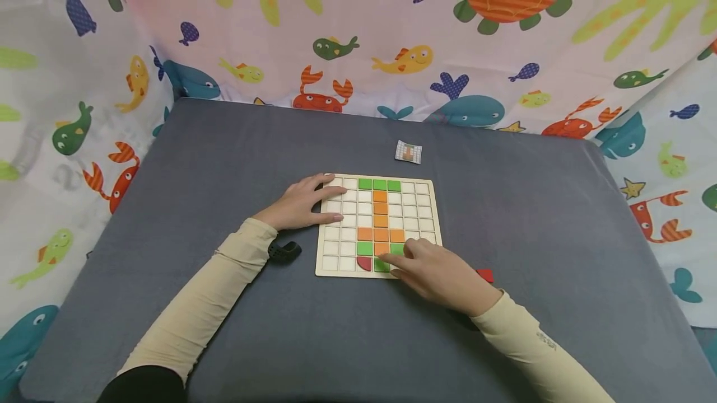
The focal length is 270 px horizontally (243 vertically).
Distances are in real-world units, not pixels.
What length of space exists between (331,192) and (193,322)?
0.29 metres

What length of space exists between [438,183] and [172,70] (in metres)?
0.63

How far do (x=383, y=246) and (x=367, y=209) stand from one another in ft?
0.28

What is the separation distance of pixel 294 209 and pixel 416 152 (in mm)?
310

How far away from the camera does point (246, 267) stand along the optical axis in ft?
1.25

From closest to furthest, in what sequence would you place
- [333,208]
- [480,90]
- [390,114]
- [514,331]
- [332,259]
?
1. [514,331]
2. [332,259]
3. [333,208]
4. [480,90]
5. [390,114]

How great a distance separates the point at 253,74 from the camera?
552 mm

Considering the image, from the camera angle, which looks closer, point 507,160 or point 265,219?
point 265,219

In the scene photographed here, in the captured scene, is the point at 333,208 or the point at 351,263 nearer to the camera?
the point at 351,263

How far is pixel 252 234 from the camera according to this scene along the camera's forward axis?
0.39 m

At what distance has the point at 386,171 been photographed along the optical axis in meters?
0.56

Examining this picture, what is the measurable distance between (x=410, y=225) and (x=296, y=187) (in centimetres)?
22.2

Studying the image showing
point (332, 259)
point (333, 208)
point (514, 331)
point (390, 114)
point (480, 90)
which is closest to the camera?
point (514, 331)

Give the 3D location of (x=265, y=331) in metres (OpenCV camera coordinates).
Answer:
(-0.133, 0.210, 0.397)

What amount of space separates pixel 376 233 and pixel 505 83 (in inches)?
17.05

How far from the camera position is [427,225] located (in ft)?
1.66

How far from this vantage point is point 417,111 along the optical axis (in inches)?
24.65

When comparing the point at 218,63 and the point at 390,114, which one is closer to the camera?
the point at 218,63

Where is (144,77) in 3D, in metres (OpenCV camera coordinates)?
(-0.368, -0.238, 0.469)

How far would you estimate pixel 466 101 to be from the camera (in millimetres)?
595

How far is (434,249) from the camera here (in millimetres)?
397

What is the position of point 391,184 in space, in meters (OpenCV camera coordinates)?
(0.069, -0.038, 0.544)

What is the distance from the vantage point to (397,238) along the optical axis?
48.5cm
